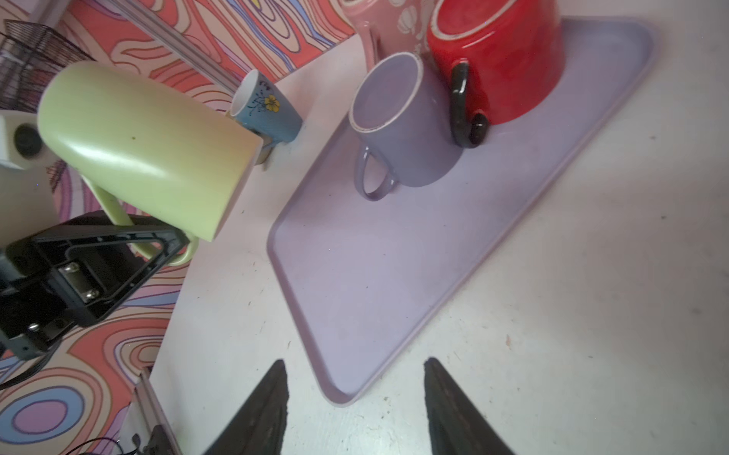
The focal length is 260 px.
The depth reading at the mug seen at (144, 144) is 14.1 centimetres.
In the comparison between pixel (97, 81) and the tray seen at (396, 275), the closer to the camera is pixel (97, 81).
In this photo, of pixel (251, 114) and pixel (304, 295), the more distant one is pixel (251, 114).
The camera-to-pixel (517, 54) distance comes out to 18.6 centimetres.
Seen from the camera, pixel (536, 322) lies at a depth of 18.4 centimetres.
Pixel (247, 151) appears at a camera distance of 16.5 centimetres.
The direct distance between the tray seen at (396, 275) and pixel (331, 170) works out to 18.7 centimetres.
